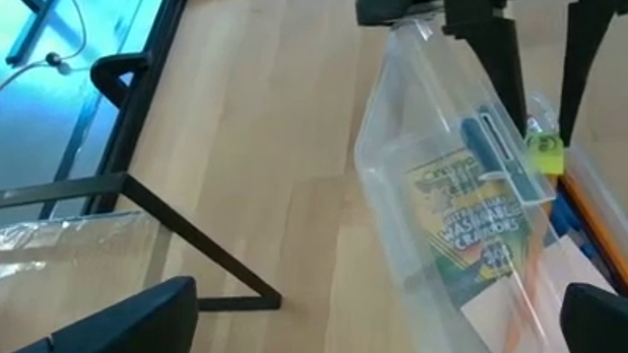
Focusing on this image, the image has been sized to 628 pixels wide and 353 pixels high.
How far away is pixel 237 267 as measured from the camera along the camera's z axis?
1.089 ft

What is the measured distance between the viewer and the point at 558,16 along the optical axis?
43.5 cm

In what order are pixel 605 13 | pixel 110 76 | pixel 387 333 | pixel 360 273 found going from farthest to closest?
1. pixel 110 76
2. pixel 360 273
3. pixel 387 333
4. pixel 605 13

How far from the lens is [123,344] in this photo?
0.250ft

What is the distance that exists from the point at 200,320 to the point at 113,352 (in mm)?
346

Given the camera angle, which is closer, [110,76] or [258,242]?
[258,242]

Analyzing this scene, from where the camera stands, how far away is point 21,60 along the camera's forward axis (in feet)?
5.848

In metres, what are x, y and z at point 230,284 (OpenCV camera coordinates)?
(-0.068, 0.088, 0.410)

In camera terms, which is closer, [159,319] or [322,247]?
[159,319]

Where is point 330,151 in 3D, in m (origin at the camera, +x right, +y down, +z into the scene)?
(0.015, -0.021, 0.446)

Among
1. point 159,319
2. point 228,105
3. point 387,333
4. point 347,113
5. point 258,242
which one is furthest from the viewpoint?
point 228,105

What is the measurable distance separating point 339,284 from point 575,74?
21.0 centimetres

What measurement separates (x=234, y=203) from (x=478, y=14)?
27.1 cm

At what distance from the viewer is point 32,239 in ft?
0.981

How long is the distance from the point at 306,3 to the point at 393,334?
15.07 inches

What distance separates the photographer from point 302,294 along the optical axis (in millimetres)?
381

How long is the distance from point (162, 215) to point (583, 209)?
26.7 cm

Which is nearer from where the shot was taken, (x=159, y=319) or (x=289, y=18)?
(x=159, y=319)

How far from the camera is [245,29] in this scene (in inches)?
23.21

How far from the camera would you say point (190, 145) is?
1.706ft

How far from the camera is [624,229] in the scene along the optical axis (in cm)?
31.8

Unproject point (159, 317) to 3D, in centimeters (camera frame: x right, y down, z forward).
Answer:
(-2.7, 2.5, 8.8)

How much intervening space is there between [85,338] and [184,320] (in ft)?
0.084
